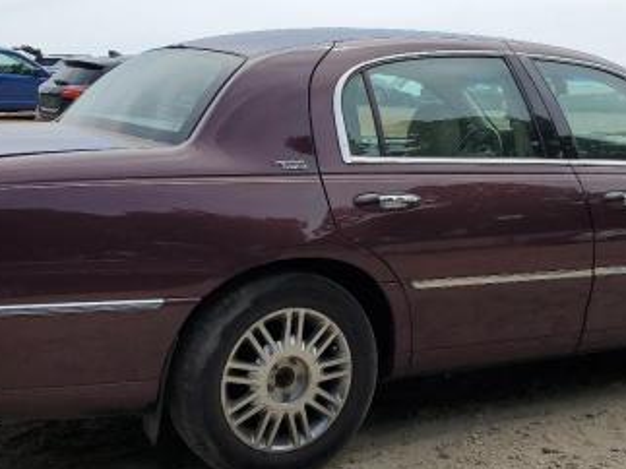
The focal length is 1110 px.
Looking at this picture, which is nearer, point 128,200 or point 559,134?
point 128,200

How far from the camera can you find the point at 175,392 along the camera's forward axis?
3487 millimetres

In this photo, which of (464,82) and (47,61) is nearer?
(464,82)

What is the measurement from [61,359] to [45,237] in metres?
0.36

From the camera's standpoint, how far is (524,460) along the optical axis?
3881 millimetres

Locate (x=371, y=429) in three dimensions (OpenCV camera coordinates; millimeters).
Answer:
(223, 748, 4232)

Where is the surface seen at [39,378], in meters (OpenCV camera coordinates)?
(-0.79, 0.42, 3.25)

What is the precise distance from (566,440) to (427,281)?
85 cm

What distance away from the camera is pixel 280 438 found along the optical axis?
12.1 ft

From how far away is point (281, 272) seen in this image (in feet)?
11.8

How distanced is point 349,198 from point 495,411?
127cm

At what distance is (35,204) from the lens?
3216 mm

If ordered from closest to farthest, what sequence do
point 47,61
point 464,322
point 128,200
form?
point 128,200, point 464,322, point 47,61

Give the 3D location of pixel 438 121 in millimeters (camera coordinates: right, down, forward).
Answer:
(462, -415, 4057)

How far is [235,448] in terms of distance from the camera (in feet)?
11.6

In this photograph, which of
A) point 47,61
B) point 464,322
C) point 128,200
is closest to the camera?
point 128,200

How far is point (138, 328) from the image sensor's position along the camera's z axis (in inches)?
132

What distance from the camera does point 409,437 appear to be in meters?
4.14

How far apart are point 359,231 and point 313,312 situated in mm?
312

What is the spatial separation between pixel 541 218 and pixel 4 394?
2009mm

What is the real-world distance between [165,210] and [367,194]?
0.72m

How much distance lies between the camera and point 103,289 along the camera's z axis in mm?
3279

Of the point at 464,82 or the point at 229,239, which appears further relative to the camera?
the point at 464,82
